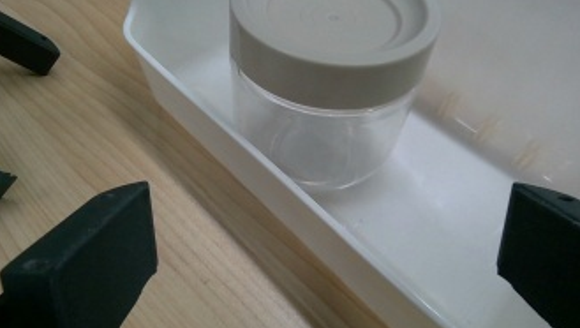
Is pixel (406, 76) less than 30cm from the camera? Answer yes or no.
Yes
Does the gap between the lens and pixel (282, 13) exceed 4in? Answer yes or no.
Yes
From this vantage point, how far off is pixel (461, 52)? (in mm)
About 210mm
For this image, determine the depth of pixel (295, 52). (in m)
About 0.123m
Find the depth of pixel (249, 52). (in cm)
About 13.3cm
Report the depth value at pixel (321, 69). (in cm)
About 12.2cm
